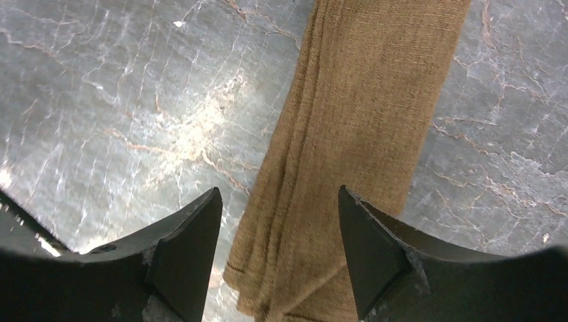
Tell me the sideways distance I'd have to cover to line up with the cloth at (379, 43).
right: 0.056m
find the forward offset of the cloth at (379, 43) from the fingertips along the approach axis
approx. 0.072m
